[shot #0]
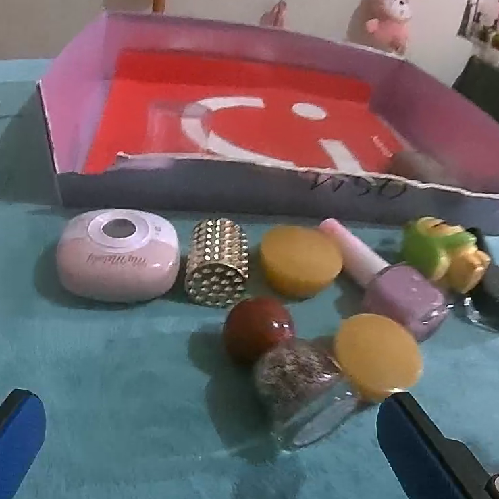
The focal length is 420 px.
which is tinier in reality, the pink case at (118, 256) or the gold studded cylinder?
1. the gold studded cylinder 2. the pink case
1
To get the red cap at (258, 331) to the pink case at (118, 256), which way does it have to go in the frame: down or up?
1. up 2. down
1
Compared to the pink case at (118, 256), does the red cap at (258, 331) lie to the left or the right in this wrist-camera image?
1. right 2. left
1
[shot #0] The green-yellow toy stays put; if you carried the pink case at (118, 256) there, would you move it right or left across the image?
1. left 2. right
2
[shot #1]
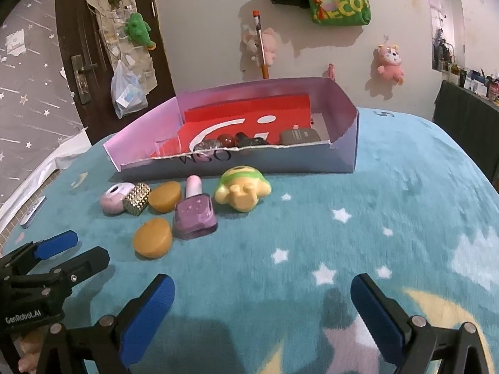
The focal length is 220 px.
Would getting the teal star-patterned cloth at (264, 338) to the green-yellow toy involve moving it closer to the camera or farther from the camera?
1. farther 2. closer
1
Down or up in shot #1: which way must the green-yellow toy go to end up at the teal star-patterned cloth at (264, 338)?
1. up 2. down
2
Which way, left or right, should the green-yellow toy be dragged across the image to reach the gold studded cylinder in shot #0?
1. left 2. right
1
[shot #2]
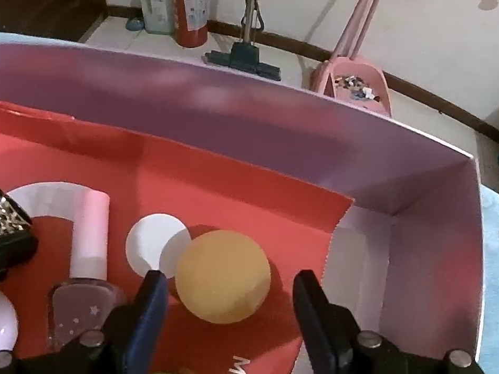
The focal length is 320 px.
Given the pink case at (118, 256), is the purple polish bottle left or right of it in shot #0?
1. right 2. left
1
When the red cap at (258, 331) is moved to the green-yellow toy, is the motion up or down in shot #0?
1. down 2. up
2
